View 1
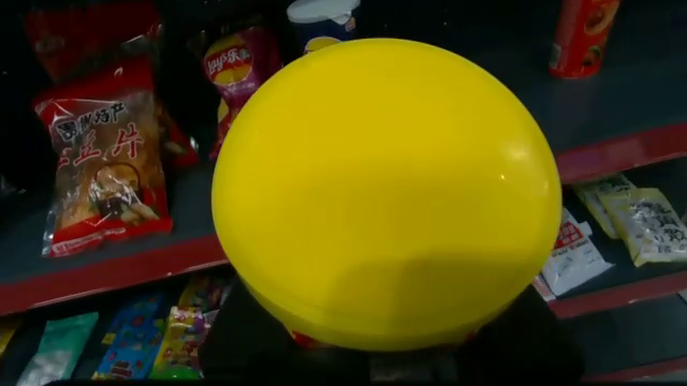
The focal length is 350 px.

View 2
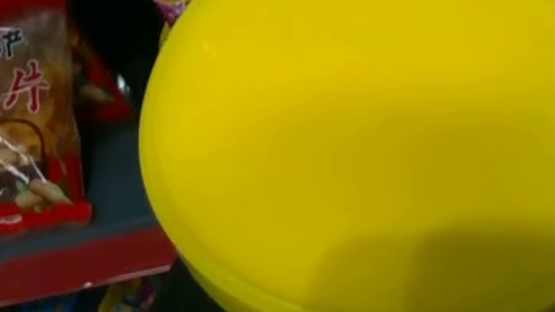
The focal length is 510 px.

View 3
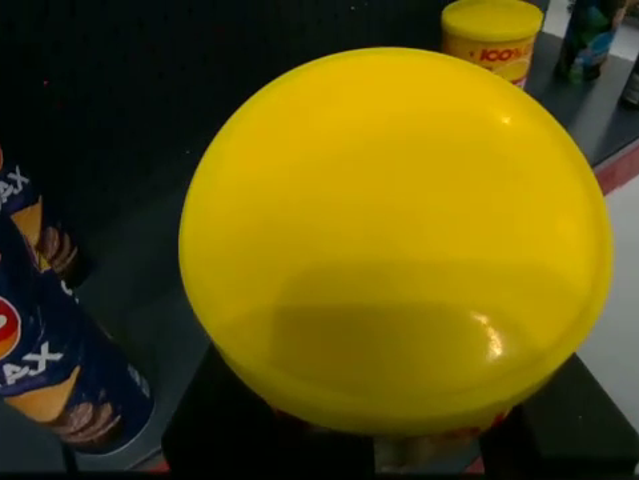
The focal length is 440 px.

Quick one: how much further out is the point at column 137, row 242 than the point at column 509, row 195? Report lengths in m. That's about 0.413 m.
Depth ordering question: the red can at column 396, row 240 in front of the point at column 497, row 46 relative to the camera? yes
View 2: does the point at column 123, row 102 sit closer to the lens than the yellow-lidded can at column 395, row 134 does no
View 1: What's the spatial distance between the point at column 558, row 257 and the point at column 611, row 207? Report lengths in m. About 0.207 m, straight-line.
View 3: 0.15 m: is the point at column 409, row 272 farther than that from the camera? no
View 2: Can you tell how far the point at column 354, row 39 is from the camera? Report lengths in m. The point at column 354, row 39 sits about 0.070 m away.
